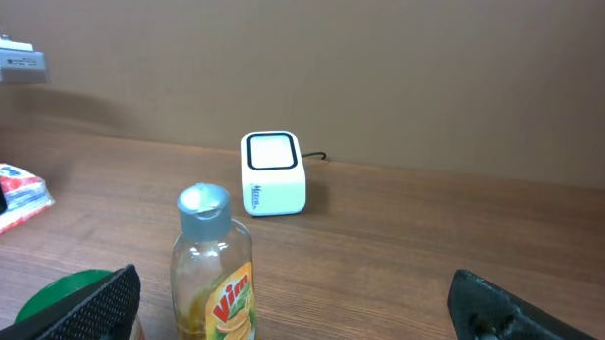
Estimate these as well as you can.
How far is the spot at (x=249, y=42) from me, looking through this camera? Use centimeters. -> 58.5 cm
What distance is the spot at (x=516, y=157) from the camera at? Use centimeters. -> 56.7 cm
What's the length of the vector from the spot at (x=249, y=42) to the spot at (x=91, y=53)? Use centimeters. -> 36.5 cm
